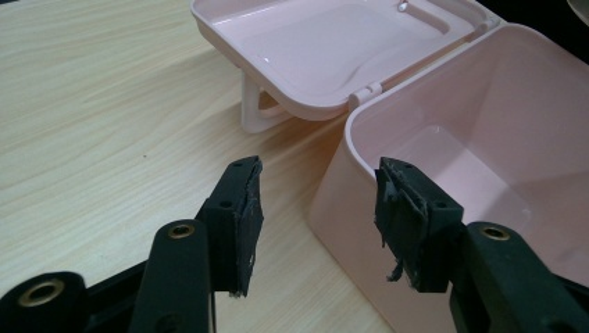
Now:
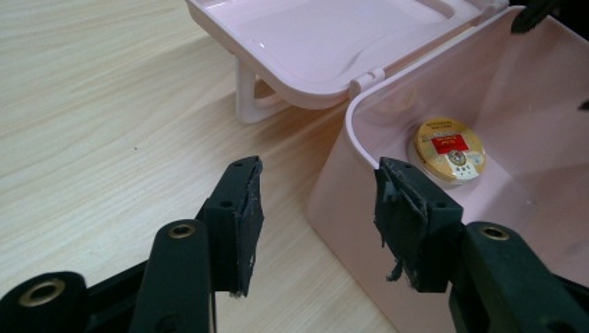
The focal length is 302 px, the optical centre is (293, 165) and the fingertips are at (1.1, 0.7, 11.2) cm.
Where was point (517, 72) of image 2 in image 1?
[510, 87]
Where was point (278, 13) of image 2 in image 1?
[281, 28]
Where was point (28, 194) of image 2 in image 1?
[43, 200]
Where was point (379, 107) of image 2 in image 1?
[378, 119]
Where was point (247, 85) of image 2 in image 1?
[252, 96]
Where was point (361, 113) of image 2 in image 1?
[360, 124]
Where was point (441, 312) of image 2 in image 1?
[437, 315]
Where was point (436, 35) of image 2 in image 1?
[432, 50]
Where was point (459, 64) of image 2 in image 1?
[453, 78]
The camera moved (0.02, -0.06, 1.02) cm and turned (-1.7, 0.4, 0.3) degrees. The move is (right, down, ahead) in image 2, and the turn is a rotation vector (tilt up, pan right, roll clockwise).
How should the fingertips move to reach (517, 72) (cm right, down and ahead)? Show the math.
Match in image 1: (510, 87)
Lens distortion: small
Corrected for the turn = (510, 87) rotated by (1.7, -0.4, -0.3) degrees = (508, 77)
Parallax in x = 508 − 517 = -9 px, too small to triangulate
Depth by eye ≈ 25.5 cm
Right of the camera ≈ 19.2 cm
Down from the camera ≈ -8.0 cm
From the fingertips = (right, down, depth) − fingertips = (19.2, -8.0, 25.5) − (1.1, 0.7, 11.2) = (18.1, -8.7, 14.3) cm
Between the fingers? no
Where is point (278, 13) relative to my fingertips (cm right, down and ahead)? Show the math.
Match in image 1: (281, 28)
Lens distortion: small
Corrected for the turn = (281, 28) rotated by (1.7, -0.4, -0.3) degrees = (278, 17)
Parallax in y = 17 − 13 = 4 px, too small to triangulate
Depth by eye ≈ 23.5 cm
Right of the camera ≈ -1.1 cm
Down from the camera ≈ -12.0 cm
From the fingertips = (right, down, depth) − fingertips = (-1.1, -12.0, 23.5) − (1.1, 0.7, 11.2) = (-2.2, -12.7, 12.3) cm
Between the fingers? no
